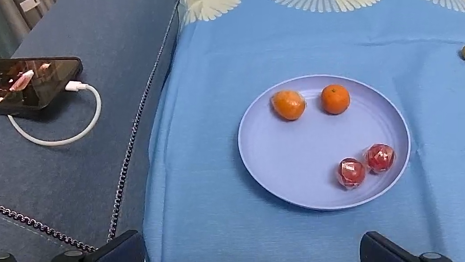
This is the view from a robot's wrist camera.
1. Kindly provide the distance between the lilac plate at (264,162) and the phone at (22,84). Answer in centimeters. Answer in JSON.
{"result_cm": 28}
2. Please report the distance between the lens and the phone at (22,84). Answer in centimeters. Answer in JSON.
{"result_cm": 27}
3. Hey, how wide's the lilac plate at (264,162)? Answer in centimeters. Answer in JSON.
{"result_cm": 20}
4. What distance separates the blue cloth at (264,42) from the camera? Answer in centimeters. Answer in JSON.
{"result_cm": 53}
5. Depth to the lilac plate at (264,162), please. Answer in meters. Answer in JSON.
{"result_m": 0.38}
